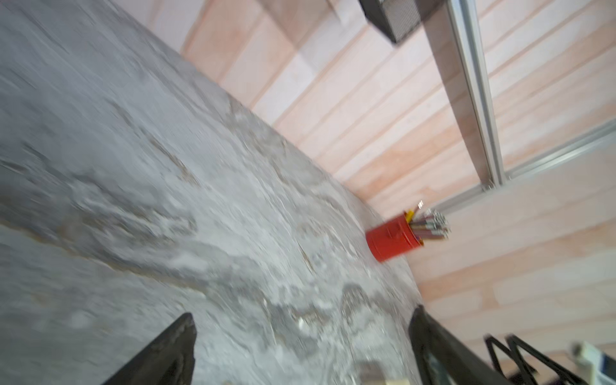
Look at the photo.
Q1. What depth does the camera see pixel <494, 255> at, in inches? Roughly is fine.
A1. 27in, roughly.

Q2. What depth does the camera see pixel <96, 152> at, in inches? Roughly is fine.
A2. 8in, roughly.

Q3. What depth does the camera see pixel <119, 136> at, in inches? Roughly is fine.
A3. 9in, roughly.

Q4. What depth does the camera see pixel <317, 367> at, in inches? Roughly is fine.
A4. 10in, roughly.

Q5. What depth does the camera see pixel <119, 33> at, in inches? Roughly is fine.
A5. 11in, roughly.

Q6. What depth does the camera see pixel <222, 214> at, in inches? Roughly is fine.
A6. 11in, roughly.

